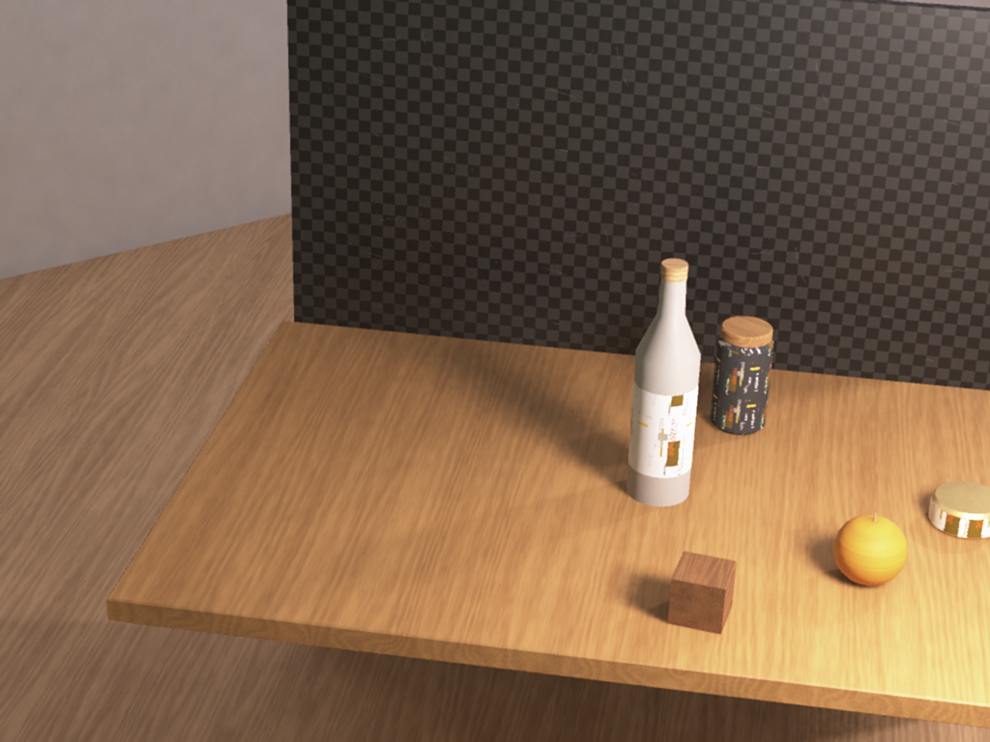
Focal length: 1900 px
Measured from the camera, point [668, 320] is 2.18 metres away.
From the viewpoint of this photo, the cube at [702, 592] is 2.02 metres away.
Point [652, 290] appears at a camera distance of 2.70 metres.
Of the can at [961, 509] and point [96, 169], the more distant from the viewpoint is point [96, 169].
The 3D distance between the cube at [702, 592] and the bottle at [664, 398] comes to 0.28 metres.
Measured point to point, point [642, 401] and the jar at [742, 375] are 0.22 metres apart.
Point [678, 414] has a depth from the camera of 2.22 metres.
